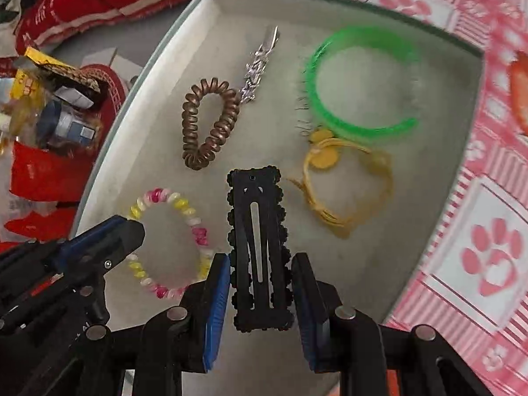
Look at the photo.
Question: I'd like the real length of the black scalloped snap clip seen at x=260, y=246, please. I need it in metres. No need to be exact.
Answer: 0.08 m.

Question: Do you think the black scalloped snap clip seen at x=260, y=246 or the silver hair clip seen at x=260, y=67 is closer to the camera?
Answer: The black scalloped snap clip.

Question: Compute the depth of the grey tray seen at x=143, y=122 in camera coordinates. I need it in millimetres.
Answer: 196 mm.

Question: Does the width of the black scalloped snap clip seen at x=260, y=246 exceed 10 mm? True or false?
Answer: True.

